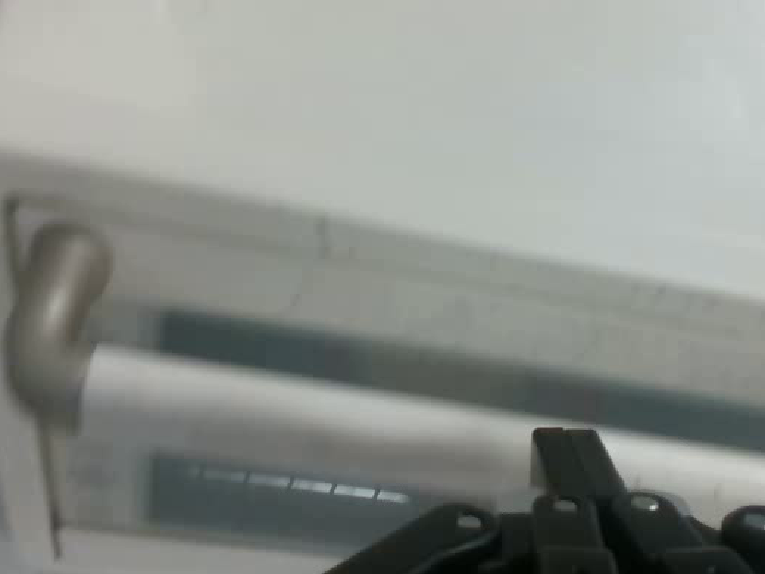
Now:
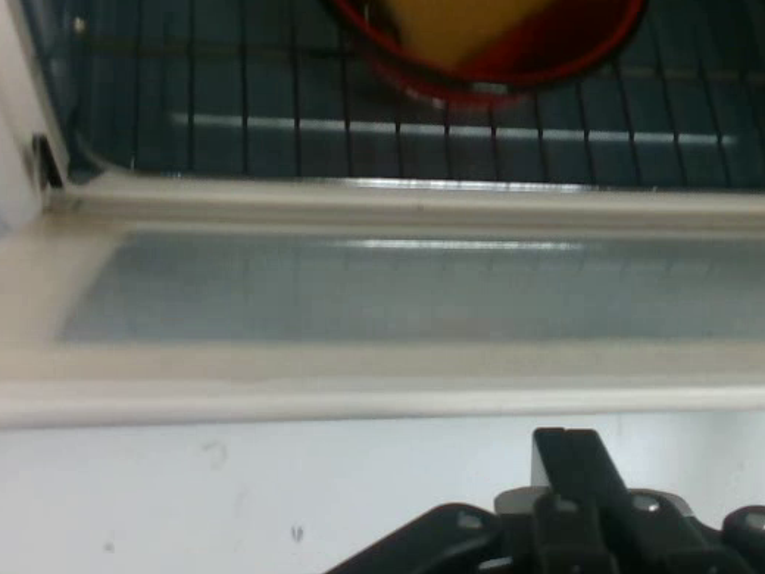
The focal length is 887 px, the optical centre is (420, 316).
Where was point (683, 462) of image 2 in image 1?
out of view
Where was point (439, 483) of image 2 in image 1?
out of view
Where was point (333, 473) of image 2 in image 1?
out of view
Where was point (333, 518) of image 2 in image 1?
out of view
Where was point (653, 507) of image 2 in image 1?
on the gripper
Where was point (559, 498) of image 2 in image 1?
on the gripper
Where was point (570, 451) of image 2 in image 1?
on the gripper
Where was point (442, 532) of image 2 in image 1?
on the gripper
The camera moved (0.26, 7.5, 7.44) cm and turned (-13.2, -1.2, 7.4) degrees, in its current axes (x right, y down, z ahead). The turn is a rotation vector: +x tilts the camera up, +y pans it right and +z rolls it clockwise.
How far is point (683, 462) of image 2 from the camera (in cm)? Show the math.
Match in image 1: out of view, so can't triangulate
Depth by eye ~ 43.6 cm
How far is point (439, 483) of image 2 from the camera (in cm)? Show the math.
Match in image 1: out of view, so can't triangulate
Depth by eye ~ 41.0 cm
